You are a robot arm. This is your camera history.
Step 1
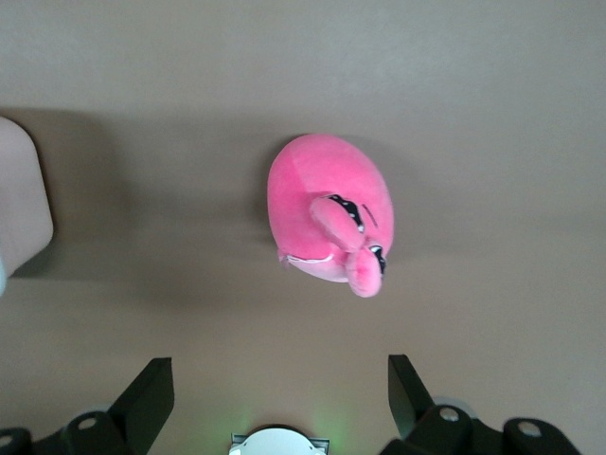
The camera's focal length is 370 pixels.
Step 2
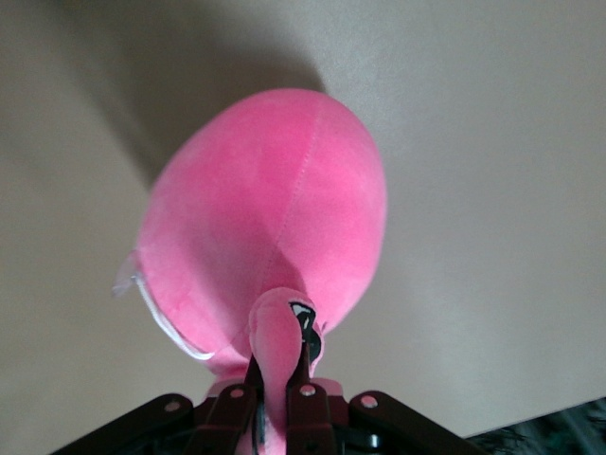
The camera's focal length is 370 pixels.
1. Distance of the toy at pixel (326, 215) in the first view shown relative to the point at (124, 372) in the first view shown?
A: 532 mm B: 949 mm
A: 532 mm
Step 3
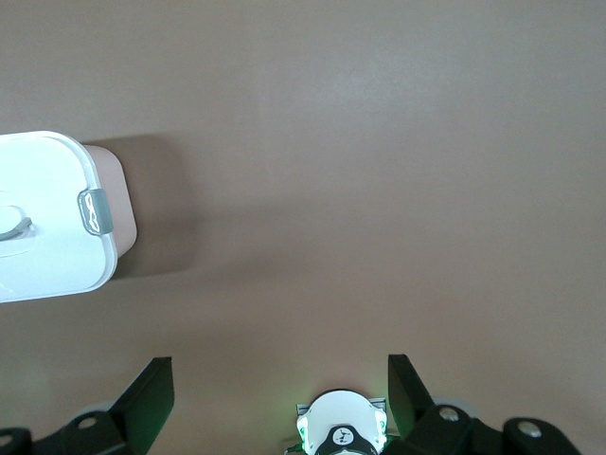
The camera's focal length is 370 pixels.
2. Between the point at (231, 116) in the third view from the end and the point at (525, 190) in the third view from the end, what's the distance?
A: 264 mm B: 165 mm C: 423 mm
C: 423 mm
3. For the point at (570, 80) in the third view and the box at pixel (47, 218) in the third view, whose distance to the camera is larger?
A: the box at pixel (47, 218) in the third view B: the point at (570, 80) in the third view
B: the point at (570, 80) in the third view
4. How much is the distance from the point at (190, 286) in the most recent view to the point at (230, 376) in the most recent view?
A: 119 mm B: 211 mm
B: 211 mm
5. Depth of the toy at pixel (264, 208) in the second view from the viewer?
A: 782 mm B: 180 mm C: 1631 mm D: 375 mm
B: 180 mm
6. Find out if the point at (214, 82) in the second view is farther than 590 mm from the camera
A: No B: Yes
A: No
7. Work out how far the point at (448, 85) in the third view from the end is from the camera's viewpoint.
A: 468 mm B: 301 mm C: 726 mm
A: 468 mm
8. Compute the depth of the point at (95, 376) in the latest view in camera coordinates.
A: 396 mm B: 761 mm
B: 761 mm
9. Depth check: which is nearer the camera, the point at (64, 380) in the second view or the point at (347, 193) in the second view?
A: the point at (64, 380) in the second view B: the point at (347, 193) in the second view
B: the point at (347, 193) in the second view
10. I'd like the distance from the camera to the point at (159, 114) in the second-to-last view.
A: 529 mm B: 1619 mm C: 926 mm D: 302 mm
D: 302 mm
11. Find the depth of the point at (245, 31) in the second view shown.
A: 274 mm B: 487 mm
A: 274 mm
